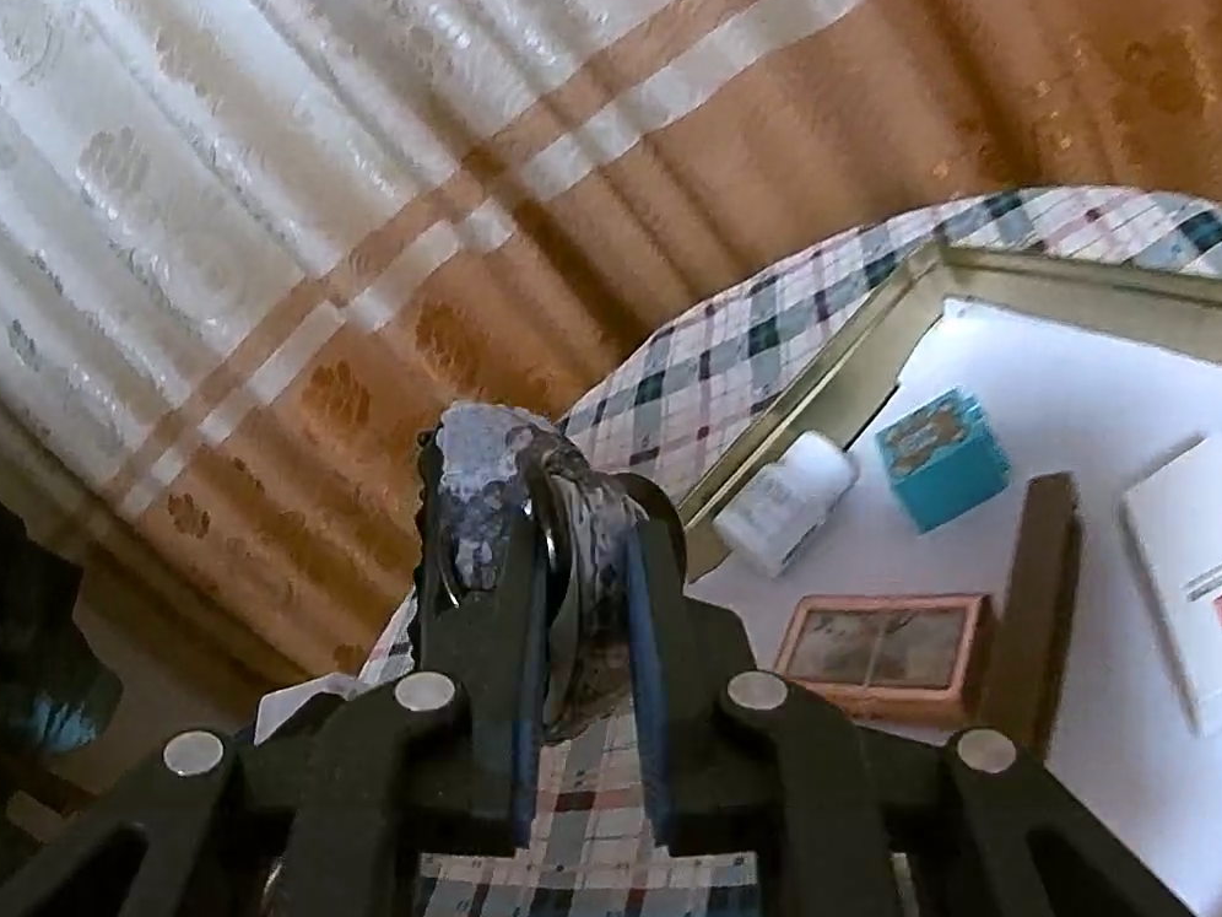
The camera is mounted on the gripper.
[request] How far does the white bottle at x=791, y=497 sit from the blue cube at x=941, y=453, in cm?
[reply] roughly 6.5 cm
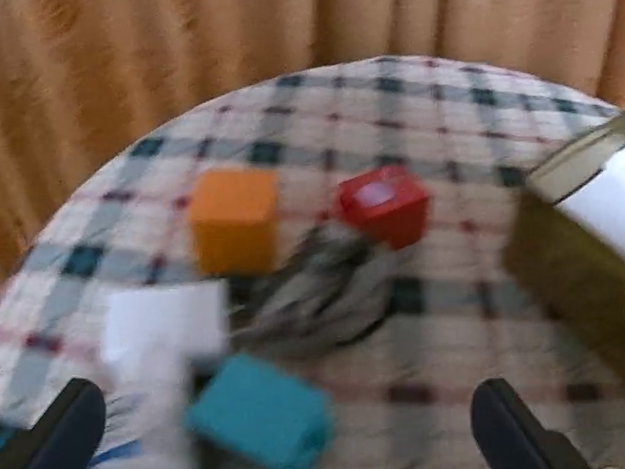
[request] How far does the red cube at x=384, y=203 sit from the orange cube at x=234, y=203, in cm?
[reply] roughly 7.3 cm
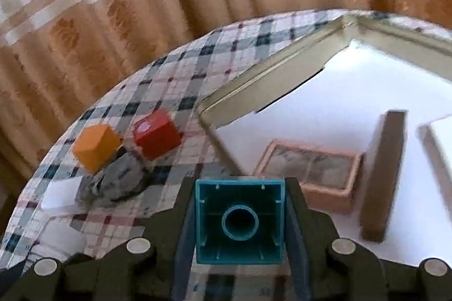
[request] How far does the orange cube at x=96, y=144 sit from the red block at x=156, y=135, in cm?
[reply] roughly 6.8 cm
